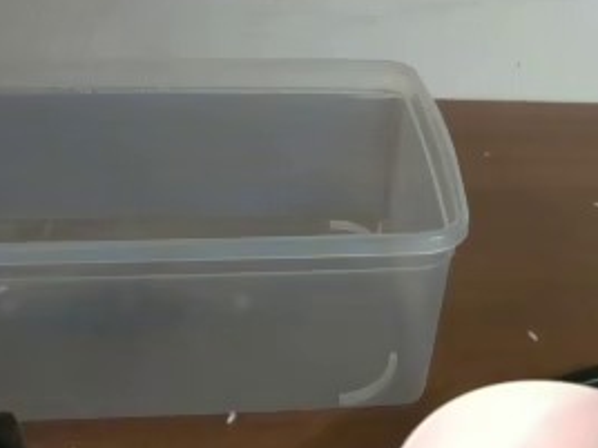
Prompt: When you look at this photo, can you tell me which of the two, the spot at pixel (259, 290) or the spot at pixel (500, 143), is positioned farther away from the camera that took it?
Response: spot at pixel (500, 143)

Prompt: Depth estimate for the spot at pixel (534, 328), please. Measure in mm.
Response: 363

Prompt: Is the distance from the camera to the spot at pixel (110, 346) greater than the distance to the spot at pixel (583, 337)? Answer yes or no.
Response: No

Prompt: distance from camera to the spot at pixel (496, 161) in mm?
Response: 517

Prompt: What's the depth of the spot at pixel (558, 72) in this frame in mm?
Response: 593

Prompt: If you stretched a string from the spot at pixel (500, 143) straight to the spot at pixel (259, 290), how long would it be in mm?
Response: 328

